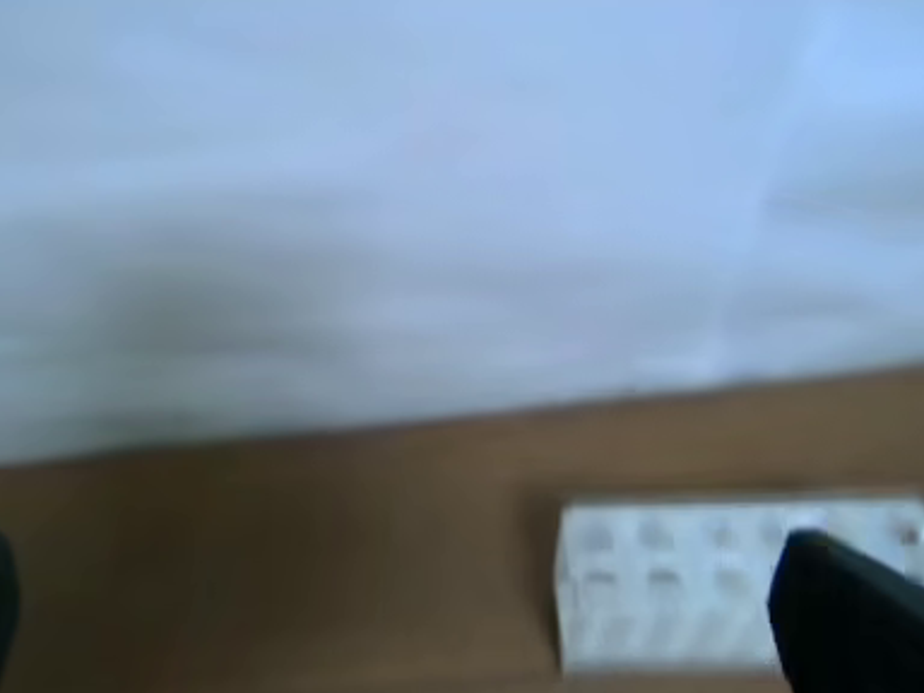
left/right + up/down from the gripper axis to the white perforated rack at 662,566 12.3 centimetres to the right; 20.5 centimetres down.
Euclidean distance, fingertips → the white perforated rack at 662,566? About 31.3 centimetres.
